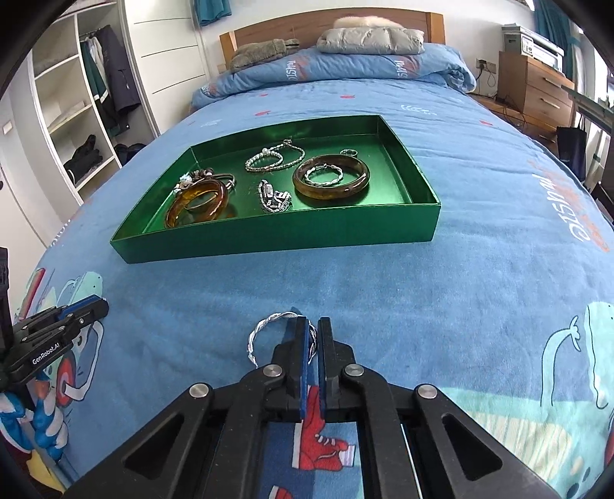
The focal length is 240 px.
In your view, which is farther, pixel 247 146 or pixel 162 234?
pixel 247 146

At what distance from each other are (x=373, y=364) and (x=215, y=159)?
34.9cm

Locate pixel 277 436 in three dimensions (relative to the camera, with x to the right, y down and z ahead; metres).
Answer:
(-0.018, 0.090, 0.097)

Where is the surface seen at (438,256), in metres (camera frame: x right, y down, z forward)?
(0.090, -0.004, 0.152)

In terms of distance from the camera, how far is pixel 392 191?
0.206 meters

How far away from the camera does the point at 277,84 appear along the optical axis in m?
0.978

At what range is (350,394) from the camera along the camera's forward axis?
2.74 inches

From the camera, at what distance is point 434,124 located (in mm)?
358

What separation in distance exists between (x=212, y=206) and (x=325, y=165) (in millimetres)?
126

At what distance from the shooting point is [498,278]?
13.2 cm

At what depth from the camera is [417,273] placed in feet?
0.478

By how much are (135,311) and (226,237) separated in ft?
0.364

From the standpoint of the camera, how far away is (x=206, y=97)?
3.324 ft

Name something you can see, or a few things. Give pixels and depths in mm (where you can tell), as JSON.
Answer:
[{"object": "green tray", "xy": [276, 234], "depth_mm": 163}, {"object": "twisted silver bangle", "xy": [269, 330]}]

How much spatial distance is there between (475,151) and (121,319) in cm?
48.5

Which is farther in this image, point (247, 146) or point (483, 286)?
point (247, 146)

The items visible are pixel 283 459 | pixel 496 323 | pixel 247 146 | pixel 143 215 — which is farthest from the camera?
pixel 247 146

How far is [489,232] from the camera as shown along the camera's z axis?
15.9 centimetres
